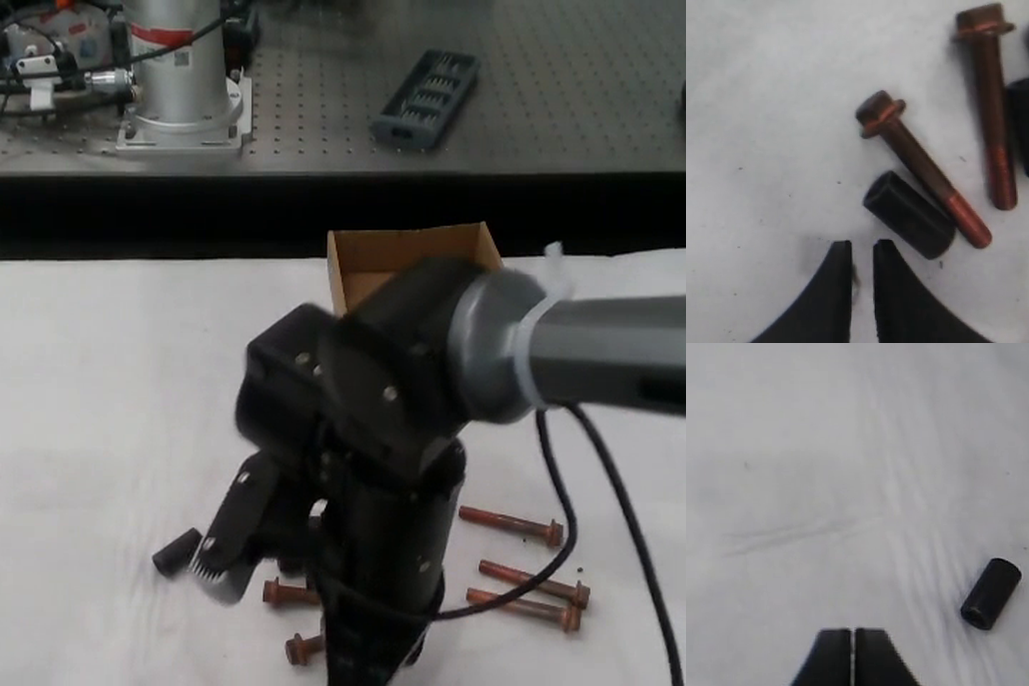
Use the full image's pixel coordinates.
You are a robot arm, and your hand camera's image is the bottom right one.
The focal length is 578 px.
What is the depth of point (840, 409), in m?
0.335
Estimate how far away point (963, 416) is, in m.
0.343
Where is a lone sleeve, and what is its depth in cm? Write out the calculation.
Pixel: (990, 594)
Opposite edges: (971, 625), (1010, 562)
Apparent span = sqrt((1010 - 971)^2 + (625 - 562)^2) = 74 px
True span ≈ 3.7 cm
Depth = focal length * true span / apparent span = 578 * 3.7 / 74 = 28.9 cm
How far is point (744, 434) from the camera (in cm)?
32.0
